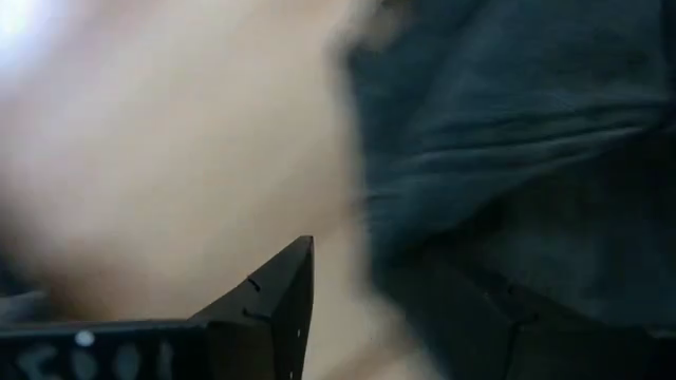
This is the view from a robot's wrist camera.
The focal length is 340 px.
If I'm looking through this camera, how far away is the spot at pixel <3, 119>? 6.7 in.
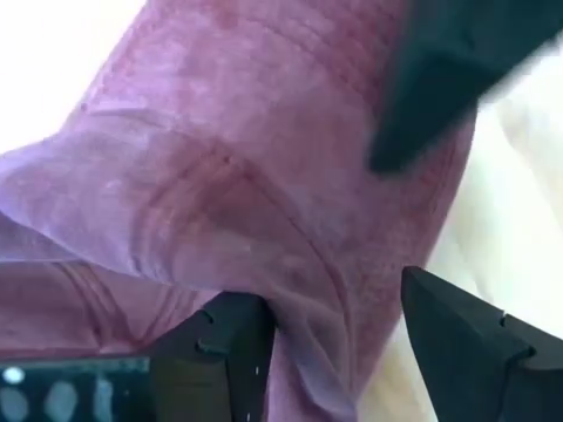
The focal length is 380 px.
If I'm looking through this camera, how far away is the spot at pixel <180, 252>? 3.8 in.
